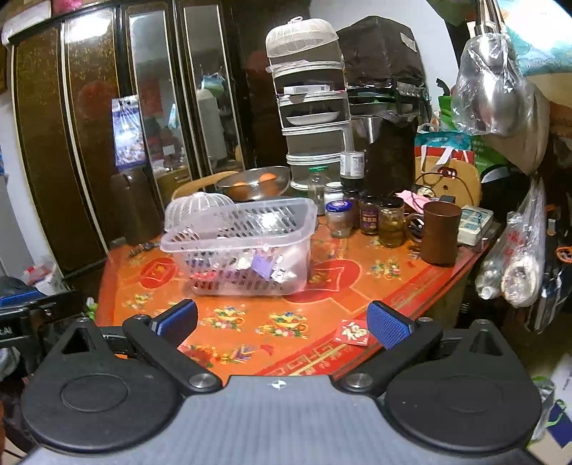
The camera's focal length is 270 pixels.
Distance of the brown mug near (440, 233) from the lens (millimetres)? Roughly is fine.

456 millimetres

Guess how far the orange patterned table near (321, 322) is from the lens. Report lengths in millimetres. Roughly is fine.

411 millimetres

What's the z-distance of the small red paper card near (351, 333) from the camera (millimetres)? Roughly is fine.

377 millimetres

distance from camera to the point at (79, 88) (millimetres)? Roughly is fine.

867 millimetres

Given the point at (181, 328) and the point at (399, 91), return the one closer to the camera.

The point at (181, 328)

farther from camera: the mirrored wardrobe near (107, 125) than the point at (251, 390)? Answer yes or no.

Yes

